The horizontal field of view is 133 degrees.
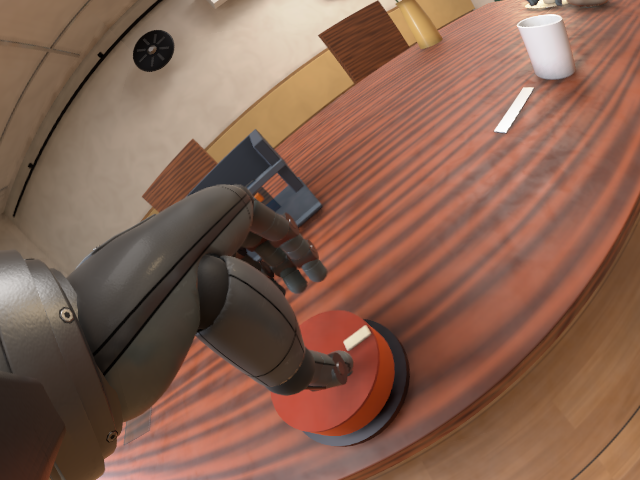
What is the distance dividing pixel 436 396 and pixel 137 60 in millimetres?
3825

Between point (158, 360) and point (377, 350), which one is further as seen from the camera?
point (377, 350)

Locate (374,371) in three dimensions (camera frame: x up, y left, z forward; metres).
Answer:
(-0.089, -0.037, 0.169)

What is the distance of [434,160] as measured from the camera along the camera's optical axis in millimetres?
352

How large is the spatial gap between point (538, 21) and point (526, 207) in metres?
0.38

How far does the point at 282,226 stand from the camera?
0.582 ft

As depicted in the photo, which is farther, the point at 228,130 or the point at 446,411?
the point at 228,130

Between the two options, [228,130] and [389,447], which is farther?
[228,130]

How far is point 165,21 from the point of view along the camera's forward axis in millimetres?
2367

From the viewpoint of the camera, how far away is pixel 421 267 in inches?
10.15

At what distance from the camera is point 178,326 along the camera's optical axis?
6.4 cm

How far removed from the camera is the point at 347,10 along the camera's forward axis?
292.6cm

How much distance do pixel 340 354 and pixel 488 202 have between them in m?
0.21

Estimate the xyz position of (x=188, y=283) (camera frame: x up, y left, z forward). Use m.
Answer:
(-0.013, 0.038, 0.073)

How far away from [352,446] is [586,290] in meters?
0.23

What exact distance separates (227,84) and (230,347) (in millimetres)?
3803

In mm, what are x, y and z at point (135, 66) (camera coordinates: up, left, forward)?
(2269, 2413, 2531)

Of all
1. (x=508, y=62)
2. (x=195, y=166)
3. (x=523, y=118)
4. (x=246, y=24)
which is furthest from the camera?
(x=246, y=24)

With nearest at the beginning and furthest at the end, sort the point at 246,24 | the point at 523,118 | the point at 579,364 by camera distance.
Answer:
the point at 523,118
the point at 579,364
the point at 246,24

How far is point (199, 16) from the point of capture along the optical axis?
8.150ft

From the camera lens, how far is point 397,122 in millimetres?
502

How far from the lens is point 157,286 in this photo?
0.06 m

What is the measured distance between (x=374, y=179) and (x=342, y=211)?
0.07 meters
